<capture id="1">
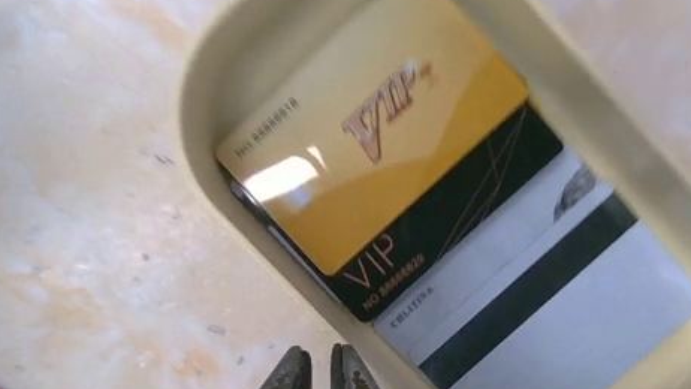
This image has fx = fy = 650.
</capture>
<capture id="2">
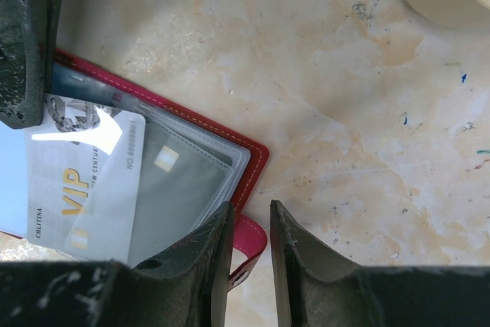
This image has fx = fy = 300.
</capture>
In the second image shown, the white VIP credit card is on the left.
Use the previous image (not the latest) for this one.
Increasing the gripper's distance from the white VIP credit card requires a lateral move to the left.
